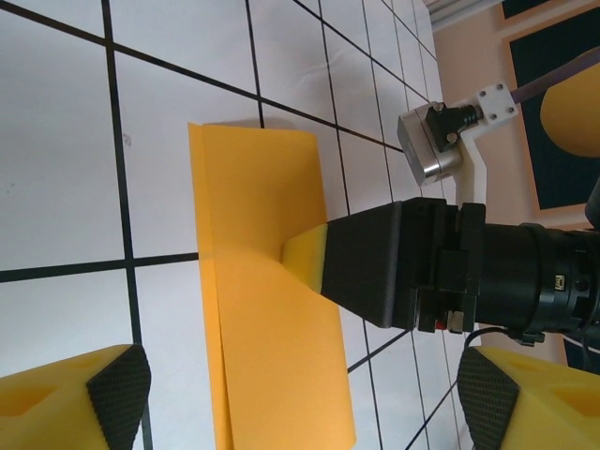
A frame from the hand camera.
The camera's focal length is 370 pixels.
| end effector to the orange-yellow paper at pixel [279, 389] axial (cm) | 8.2 |
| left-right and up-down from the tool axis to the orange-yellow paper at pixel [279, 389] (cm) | left by 1.3 / down by 10.9 |
